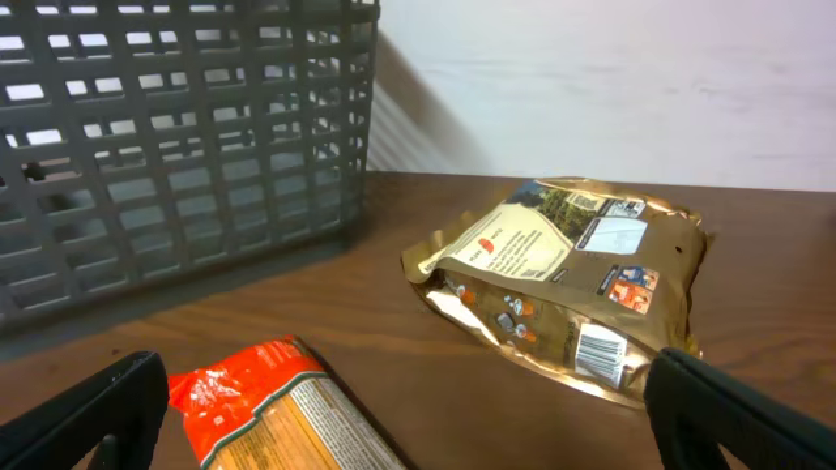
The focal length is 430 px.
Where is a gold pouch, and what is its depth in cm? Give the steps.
Pixel: (558, 273)
Edge pixels: (434, 232), (687, 317)
Size in the image = sqrt((687 - 434)^2 + (317 - 232)^2) = 267 px
Real size: about 20.5 cm
Depth = focal length * real size / size in the image = 430 * 20.5 / 267 = 33.0 cm
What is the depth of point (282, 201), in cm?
36.7
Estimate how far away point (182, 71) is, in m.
0.276
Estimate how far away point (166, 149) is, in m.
0.294
